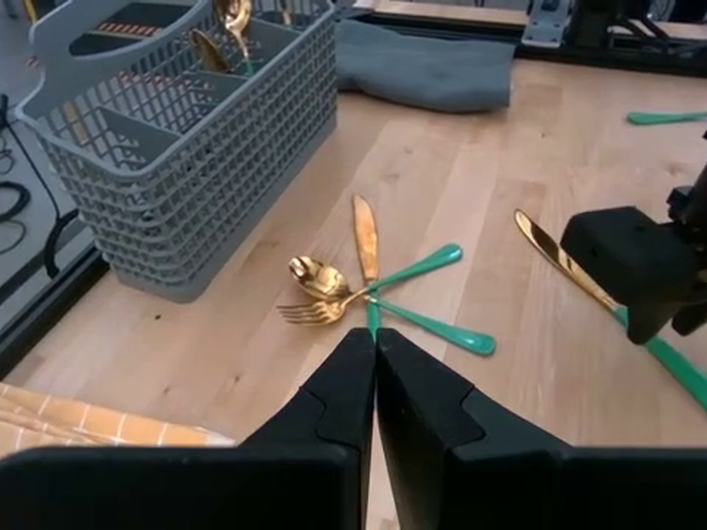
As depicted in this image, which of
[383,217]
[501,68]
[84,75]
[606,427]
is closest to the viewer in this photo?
[606,427]

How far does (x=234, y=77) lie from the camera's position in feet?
1.504

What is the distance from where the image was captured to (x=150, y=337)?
37.2 cm

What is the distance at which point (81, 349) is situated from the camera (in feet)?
1.202

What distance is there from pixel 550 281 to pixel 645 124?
28.5cm

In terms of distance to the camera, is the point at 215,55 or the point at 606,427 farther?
the point at 215,55

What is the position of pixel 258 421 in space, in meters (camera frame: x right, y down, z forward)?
(-0.065, 0.107, 0.321)

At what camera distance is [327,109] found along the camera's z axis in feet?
1.778

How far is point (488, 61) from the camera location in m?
0.626

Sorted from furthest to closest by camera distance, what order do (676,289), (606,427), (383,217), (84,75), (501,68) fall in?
1. (501,68)
2. (383,217)
3. (84,75)
4. (606,427)
5. (676,289)

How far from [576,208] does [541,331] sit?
15.7 cm

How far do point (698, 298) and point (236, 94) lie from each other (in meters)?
0.343

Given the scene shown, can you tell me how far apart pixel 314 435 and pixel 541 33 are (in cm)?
75.6

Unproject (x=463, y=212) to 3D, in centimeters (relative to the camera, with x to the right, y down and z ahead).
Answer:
(10.4, -5.0, 45.9)

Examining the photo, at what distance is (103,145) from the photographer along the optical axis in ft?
1.299

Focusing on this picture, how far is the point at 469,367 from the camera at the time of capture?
1.133 ft

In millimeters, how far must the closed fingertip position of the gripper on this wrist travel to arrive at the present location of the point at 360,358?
24

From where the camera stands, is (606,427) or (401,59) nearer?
(606,427)

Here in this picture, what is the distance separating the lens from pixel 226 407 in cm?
32.8

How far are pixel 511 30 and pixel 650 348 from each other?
54.1cm

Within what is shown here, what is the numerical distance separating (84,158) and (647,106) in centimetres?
60.0

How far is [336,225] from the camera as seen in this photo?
45.4 centimetres

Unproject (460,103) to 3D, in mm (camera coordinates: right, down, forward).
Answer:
(125, -191, 570)

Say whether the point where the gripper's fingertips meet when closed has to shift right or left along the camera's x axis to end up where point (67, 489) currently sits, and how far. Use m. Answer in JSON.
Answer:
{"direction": "left", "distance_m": 0.027}

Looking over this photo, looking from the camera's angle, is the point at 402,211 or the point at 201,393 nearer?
the point at 201,393

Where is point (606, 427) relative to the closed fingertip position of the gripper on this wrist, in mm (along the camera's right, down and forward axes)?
(157, 85, 201)

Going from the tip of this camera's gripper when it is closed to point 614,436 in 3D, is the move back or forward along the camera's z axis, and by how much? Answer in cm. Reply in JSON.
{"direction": "forward", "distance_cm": 19.7}
